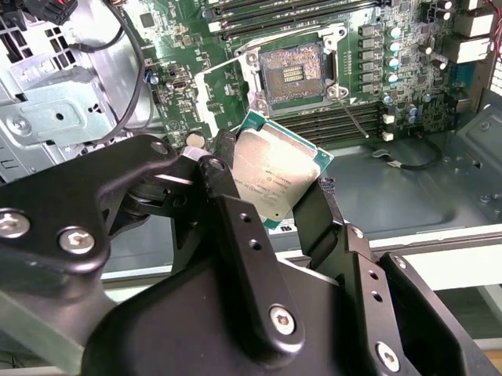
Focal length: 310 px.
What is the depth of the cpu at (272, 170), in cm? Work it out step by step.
Physical size ~ 4.3 cm
Opposite edges: (235, 142), (303, 194)
Size in the image = sqrt((303 - 235)**2 + (194 - 142)**2) = 86 px
Distance = focal length * physical size / size in the image = 310 * 4.3 / 86 = 15.5 cm
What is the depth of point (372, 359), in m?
0.07
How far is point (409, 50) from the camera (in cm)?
28.3
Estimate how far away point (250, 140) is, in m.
0.14
